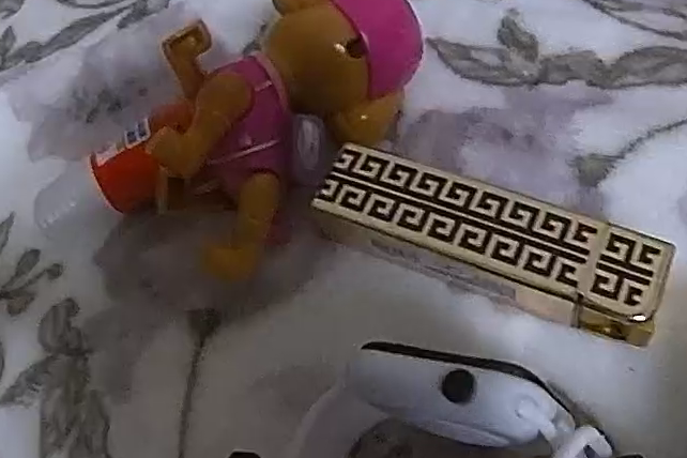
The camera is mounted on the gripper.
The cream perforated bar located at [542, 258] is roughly 2.3cm across.
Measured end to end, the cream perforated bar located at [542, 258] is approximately 7.8cm.
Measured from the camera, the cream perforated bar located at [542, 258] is 13.5cm away.
